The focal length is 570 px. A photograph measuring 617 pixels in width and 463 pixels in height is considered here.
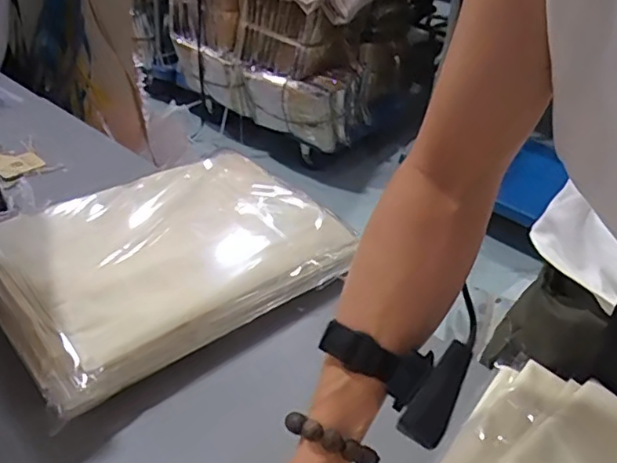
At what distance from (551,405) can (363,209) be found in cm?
142.9

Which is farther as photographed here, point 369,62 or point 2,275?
point 369,62

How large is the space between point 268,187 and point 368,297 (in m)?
0.38

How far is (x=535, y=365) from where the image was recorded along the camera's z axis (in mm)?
560

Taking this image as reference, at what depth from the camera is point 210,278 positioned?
61.6 centimetres

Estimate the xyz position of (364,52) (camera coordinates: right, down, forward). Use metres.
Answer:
(0.202, -0.649, 2.086)

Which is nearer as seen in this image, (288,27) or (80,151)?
(80,151)

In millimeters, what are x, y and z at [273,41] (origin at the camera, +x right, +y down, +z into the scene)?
(-119, -638, 1926)

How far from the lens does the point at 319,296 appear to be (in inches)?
25.95

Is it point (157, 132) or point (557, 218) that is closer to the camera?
point (557, 218)

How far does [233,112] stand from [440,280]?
183.5 cm

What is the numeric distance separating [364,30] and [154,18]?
0.95m

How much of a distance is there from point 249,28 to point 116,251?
153.1 centimetres

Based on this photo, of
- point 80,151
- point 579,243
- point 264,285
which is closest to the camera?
point 579,243

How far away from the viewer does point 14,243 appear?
1.992 feet

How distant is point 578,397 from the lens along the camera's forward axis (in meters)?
0.53

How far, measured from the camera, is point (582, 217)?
53.7cm

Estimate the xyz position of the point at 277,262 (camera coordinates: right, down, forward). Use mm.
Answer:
(-36, 35, 654)

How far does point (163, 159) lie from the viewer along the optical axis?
1.48 metres

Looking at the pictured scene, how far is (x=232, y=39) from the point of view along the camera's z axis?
203.4 centimetres

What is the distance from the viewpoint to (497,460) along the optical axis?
1.535ft

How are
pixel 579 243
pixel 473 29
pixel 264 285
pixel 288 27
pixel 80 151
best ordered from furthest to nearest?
pixel 288 27
pixel 80 151
pixel 264 285
pixel 579 243
pixel 473 29

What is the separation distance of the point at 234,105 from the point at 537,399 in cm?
178.4
